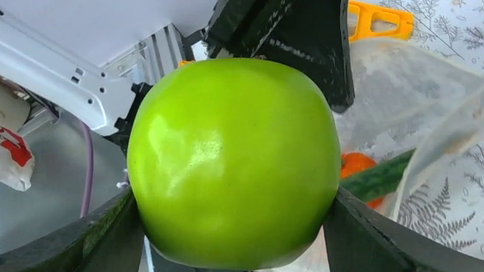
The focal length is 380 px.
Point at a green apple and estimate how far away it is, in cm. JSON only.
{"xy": [233, 161], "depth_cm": 10.3}
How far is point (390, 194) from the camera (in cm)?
36.1
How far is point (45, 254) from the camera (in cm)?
7.7
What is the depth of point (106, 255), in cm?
9.4
